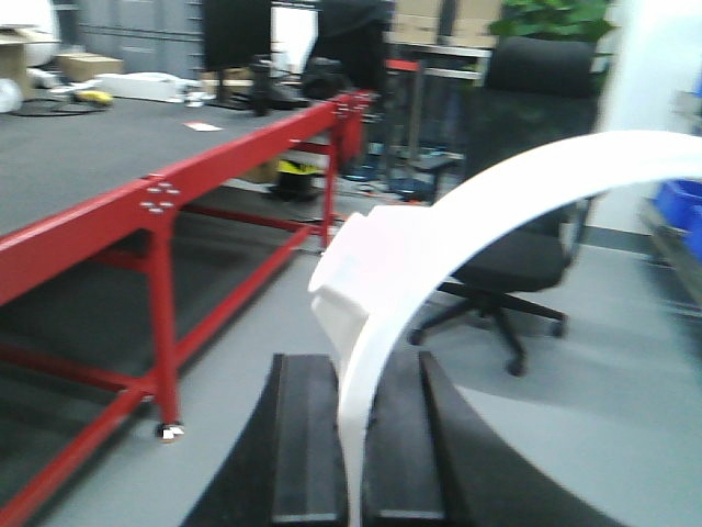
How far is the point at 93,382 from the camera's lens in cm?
160.6

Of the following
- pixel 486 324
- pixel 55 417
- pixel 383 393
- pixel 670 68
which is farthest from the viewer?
pixel 670 68

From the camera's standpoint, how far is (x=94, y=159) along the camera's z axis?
1.407m

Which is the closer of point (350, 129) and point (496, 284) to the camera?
point (496, 284)

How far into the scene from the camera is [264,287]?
2445 mm

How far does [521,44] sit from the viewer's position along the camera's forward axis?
6.975 ft

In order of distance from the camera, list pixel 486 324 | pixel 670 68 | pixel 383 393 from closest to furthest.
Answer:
pixel 383 393
pixel 486 324
pixel 670 68

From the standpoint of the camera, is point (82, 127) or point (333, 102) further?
point (333, 102)

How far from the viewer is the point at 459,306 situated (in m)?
2.176

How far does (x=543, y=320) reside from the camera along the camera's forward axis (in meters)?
2.332

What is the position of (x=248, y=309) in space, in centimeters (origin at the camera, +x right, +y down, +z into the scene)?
(-42.8, 26.1, 226.3)

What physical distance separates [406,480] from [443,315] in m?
2.115

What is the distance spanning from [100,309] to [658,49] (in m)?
2.772

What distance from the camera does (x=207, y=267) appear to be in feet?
8.427

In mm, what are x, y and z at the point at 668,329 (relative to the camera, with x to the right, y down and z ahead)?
(1320, 349, 2293)

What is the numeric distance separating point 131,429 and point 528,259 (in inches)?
54.89

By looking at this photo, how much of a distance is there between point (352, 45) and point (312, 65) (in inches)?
14.08

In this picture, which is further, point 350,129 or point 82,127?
point 350,129

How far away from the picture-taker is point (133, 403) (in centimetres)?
154.5

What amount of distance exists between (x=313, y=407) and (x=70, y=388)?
1.905 metres

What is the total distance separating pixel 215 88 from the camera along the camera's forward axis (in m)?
2.228

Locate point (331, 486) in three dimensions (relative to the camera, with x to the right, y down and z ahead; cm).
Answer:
(-0.3, 3.3, 7.5)

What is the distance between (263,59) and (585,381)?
166.1 centimetres
